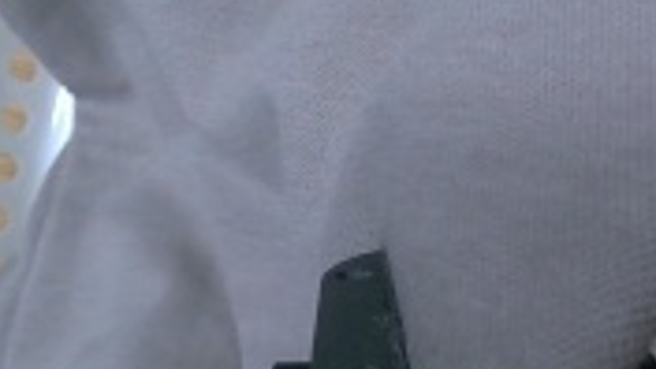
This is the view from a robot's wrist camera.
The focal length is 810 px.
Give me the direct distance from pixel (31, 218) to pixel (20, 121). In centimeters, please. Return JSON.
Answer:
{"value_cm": 3}
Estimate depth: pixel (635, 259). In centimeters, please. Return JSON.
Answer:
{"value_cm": 7}
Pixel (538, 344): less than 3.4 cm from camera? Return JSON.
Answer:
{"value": false}
